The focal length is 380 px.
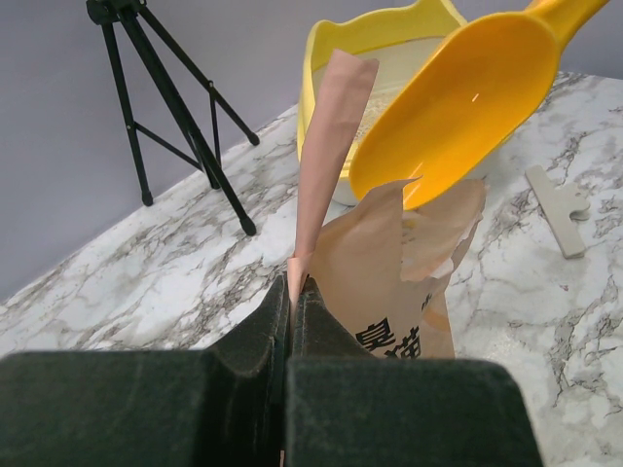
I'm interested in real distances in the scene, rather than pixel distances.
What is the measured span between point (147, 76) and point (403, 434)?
2.176 feet

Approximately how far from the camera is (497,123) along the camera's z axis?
0.656ft

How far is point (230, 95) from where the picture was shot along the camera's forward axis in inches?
27.62

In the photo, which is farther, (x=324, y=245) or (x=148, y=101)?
(x=148, y=101)

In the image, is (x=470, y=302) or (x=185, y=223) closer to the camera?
(x=470, y=302)

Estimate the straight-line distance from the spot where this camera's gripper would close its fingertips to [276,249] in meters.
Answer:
0.379

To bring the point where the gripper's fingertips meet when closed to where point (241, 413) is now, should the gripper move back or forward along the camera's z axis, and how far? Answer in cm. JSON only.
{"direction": "back", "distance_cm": 9.8}

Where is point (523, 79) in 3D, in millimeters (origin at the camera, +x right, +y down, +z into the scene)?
(103, -78, 186)

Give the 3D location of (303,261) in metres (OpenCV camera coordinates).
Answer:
(-0.004, 0.008, 0.130)

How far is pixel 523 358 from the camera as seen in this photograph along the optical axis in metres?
0.353

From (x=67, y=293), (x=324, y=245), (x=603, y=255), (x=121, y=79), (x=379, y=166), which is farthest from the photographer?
(x=67, y=293)

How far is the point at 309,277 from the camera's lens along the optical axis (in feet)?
0.477

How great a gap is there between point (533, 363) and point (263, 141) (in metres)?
0.571

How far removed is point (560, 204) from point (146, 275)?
556 millimetres

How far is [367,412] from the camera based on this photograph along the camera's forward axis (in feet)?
0.102

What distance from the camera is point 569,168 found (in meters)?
0.495

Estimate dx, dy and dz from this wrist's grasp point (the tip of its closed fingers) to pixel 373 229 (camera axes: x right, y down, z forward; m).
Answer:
(0.031, -0.023, 0.013)

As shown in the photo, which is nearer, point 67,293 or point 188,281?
point 188,281

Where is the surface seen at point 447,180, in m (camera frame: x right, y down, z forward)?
(0.075, -0.033, 0.215)

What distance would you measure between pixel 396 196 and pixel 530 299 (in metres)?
0.308

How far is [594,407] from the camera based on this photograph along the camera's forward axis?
12.39 inches

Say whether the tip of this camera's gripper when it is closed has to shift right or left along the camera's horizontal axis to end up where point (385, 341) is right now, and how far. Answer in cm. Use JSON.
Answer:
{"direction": "right", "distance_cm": 4.4}

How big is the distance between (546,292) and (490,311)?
0.203 feet

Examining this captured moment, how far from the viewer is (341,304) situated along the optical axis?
6.58 inches

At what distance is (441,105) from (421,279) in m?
0.095

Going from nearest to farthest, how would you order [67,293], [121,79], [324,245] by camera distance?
[324,245] < [121,79] < [67,293]

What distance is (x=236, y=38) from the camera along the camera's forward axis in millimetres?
663
